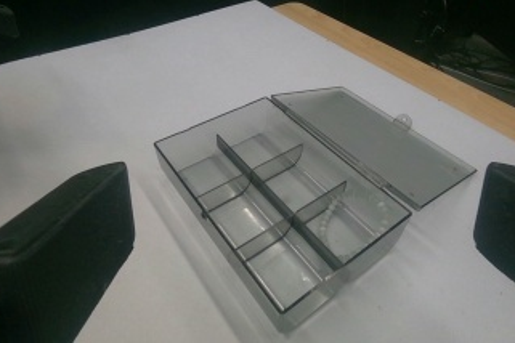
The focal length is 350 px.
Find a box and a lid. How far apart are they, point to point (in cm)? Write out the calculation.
Box: pixel (299, 173), depth ≈ 33.8 cm
Lid: pixel (403, 162), depth ≈ 35.3 cm
Difference in the image plane ≈ 10.8 cm
Depth difference = 35.3 - 33.8 = 1.5 cm
Total distance = √(difference in the image plane² + depth difference²) = √(10.8² + 1.5²) = 10.9 cm
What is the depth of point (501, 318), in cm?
24.5
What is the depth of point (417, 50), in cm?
178.5
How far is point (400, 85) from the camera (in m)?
0.46
